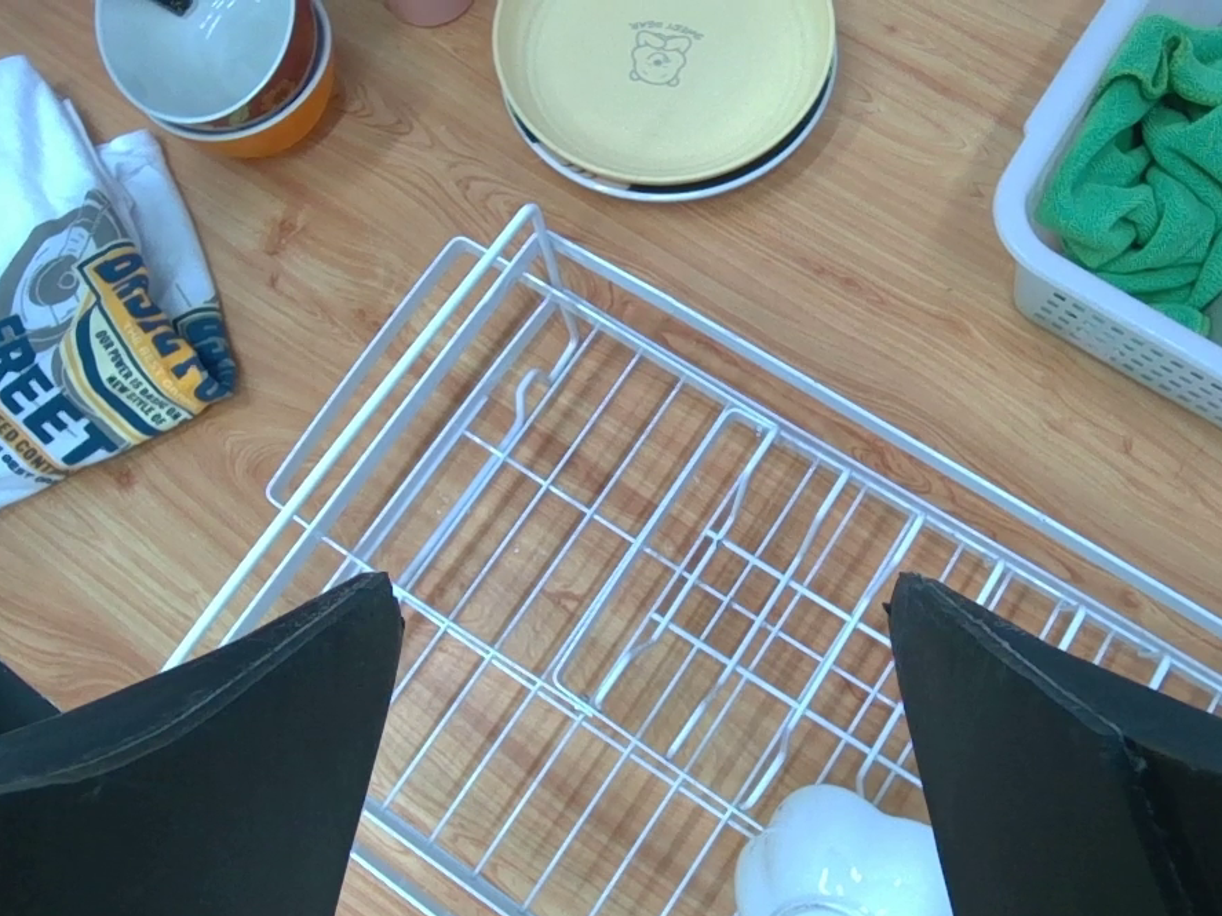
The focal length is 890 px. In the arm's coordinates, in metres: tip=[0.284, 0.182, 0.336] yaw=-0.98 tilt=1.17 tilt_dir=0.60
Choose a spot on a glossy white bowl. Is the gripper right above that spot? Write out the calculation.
Glossy white bowl: pixel (843, 907)
Spot straight below the gripper: (668, 704)
Error right in the image ≈ 0.065 m
Error up in the image ≈ -0.079 m
Image right, in the arm's axes = (cos(yaw), sin(yaw)) = (cos(-0.98), sin(-0.98)) = (0.557, -0.830)
Image up, in the arm's axes = (-sin(yaw), cos(yaw)) = (0.830, 0.557)
Move = error right * image right + error up * image up = 0.065 * (0.557, -0.830) + (-0.079) * (0.830, 0.557) = (-0.029, -0.098) m
Target = tip + move = (0.284, 0.182) + (-0.029, -0.098) = (0.255, 0.084) m
Length of the move = sqrt((-0.029)^2 + (-0.098)^2) = 0.102 m
Lined up (within 0.02 m)? 0.102 >= 0.02, so no
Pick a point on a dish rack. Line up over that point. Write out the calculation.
Dish rack: pixel (641, 535)
Spot straight below the gripper: (668, 704)
Error right in the image ≈ -0.013 m
Error up in the image ≈ 0.088 m
Image right, in the arm's axes = (cos(yaw), sin(yaw)) = (cos(-0.98), sin(-0.98)) = (0.557, -0.830)
Image up, in the arm's axes = (-sin(yaw), cos(yaw)) = (0.830, 0.557)
Move = error right * image right + error up * image up = -0.013 * (0.557, -0.830) + 0.088 * (0.830, 0.557) = (0.066, 0.060) m
Target = tip + move = (0.284, 0.182) + (0.066, 0.060) = (0.350, 0.242) m
Length of the move = sqrt(0.066^2 + 0.060^2) = 0.089 m
Lined up already (within 0.02 m)? 0.089 >= 0.02, so no
